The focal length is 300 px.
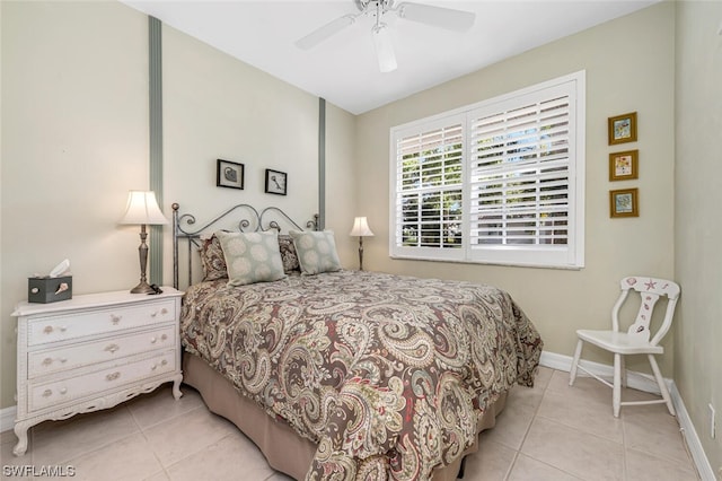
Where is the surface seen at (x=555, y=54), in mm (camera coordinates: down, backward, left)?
(-1597, -2543, -1675)

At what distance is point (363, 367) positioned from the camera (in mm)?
1019

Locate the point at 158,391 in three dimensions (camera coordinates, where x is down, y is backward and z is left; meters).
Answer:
(1.10, -2.15, 1.47)

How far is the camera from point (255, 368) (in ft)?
4.64

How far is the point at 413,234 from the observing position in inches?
139

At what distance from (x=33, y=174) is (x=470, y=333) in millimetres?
2679

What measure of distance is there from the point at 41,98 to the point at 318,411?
8.15 feet

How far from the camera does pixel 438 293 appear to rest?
5.66ft

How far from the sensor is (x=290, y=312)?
1426 mm

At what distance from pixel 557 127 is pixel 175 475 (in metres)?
3.47

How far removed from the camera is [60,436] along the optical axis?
1.65 m

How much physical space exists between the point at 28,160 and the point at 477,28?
3254 mm

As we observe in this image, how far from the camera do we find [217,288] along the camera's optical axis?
2016mm

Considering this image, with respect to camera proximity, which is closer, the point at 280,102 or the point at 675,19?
the point at 675,19

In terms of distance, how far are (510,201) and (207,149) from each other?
2784 millimetres

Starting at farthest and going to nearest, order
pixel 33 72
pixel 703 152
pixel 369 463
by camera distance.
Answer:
pixel 33 72 → pixel 703 152 → pixel 369 463

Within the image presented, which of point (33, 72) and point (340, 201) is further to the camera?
point (340, 201)

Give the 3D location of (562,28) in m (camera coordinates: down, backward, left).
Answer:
(-1.72, -2.41, -1.64)

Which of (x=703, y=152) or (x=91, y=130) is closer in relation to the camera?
(x=703, y=152)

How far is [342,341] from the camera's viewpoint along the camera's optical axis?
1129 mm

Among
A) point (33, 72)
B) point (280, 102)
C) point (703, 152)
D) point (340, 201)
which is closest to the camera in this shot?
point (703, 152)

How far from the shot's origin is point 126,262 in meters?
2.17

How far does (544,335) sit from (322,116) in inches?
130
